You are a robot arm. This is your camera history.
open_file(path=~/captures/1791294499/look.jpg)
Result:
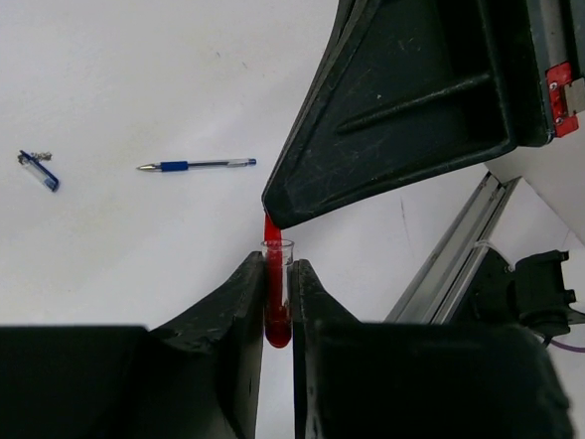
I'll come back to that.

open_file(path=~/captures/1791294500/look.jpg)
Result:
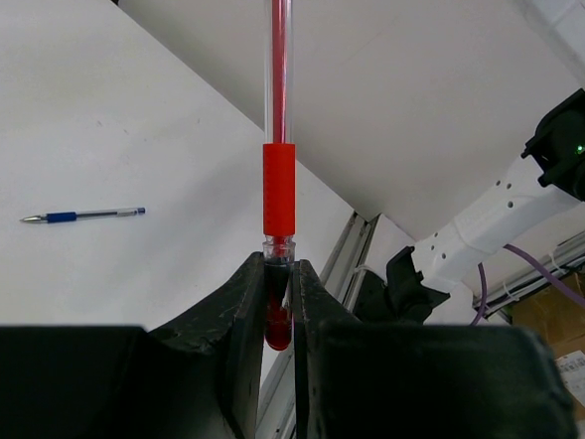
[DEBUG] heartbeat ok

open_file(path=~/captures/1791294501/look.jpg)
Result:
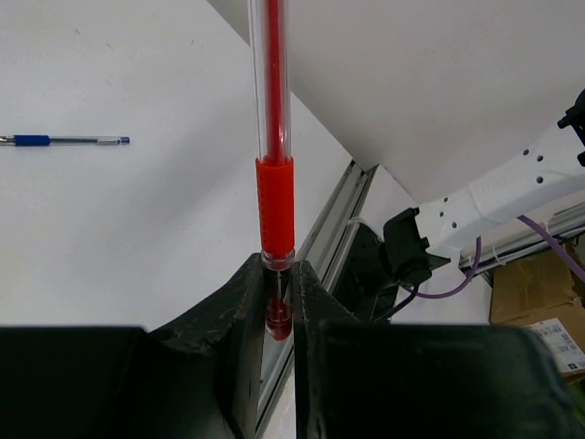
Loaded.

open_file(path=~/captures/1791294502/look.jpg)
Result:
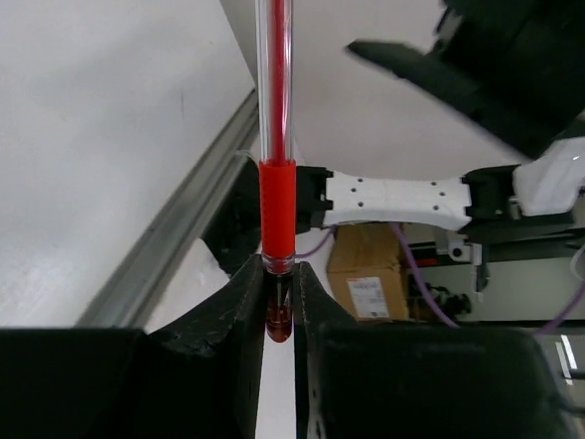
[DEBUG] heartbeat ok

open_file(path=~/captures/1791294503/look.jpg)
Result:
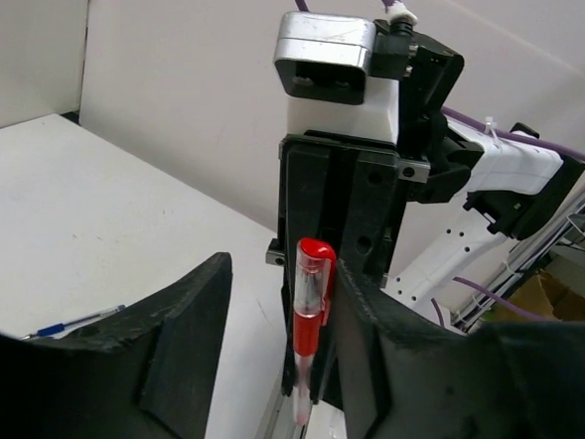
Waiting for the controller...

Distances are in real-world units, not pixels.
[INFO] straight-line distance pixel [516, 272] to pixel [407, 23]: 30.6 inches
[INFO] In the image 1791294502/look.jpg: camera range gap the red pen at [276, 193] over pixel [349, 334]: 3.1 inches
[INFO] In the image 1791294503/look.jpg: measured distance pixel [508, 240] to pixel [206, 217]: 25.0 inches
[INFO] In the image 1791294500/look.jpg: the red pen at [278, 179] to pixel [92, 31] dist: 29.3 inches
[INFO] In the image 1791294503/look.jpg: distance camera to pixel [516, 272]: 31.5 inches
